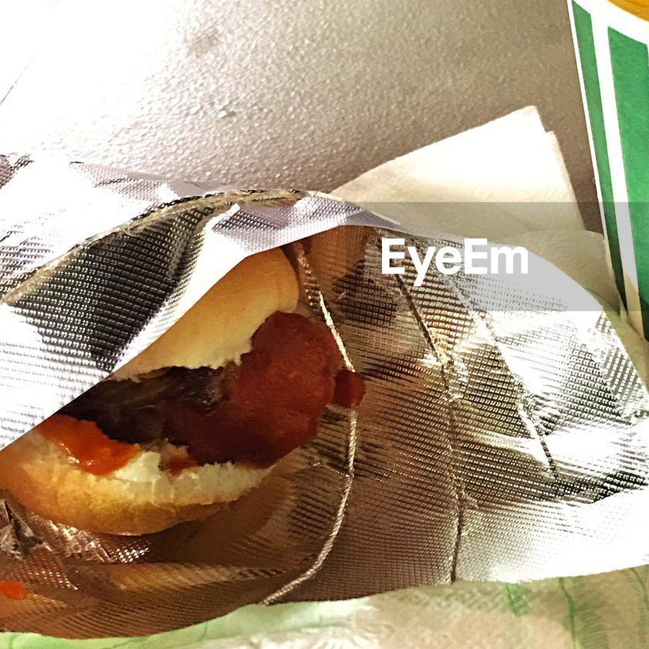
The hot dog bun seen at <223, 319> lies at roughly 31.9cm from the camera.
